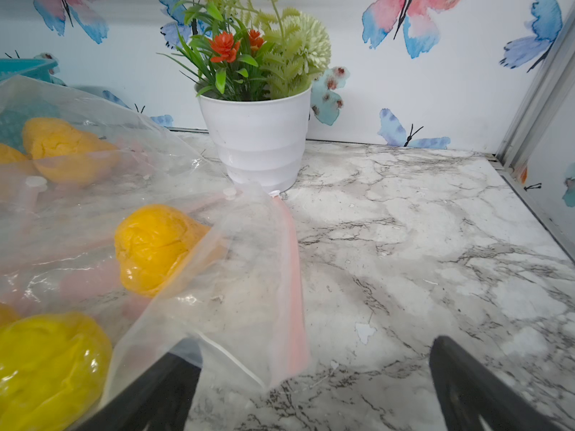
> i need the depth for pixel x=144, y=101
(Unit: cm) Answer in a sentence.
Relative to the camera, pixel x=144, y=101 sits at a depth of 50.2 centimeters.
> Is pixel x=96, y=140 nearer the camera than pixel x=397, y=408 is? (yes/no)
No
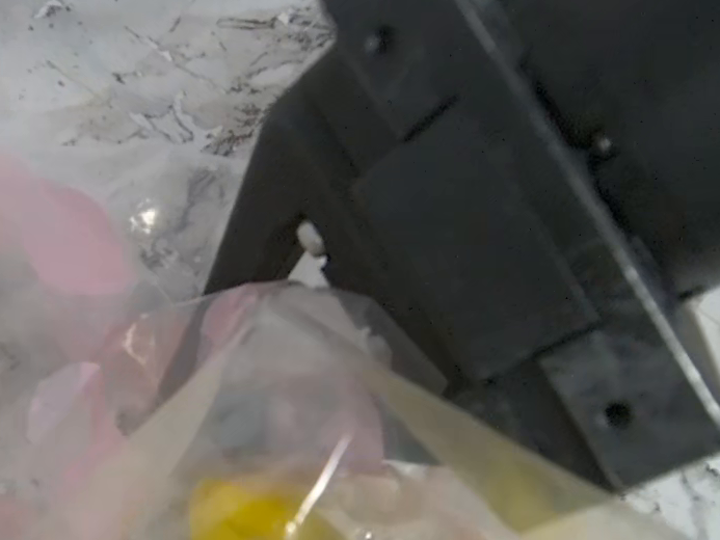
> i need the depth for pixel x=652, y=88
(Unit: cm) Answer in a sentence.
Relative to the camera, pixel x=652, y=88 sits at a depth of 9.9 centimeters.
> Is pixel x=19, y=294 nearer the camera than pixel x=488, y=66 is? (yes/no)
No
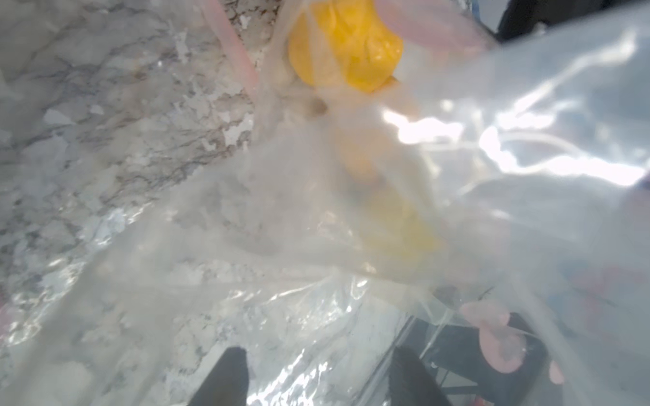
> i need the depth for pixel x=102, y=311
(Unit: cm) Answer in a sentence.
Relative to the camera, pixel x=102, y=311 sits at a depth of 14.1 centimeters.
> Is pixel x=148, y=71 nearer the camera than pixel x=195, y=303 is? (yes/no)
Yes
